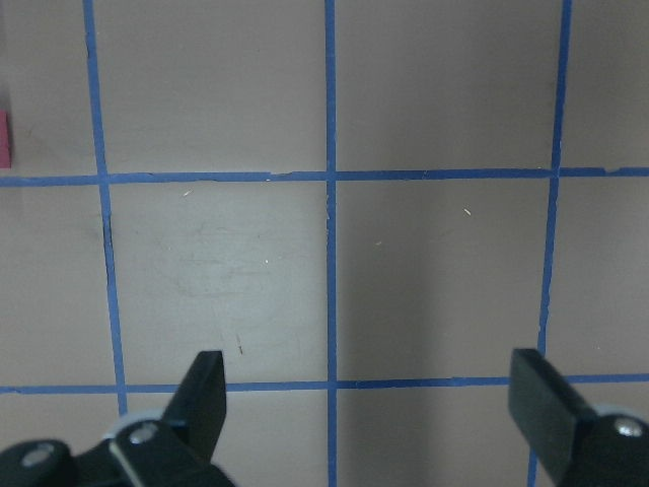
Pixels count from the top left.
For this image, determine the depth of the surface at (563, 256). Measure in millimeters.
The depth is 516 mm.

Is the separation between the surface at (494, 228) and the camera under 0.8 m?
Yes

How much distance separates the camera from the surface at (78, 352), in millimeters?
515 mm from the camera.

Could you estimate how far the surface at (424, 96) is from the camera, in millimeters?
Estimated at 490 mm.

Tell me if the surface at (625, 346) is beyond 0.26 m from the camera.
Yes

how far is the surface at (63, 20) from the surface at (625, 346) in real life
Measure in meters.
Around 0.693 m.

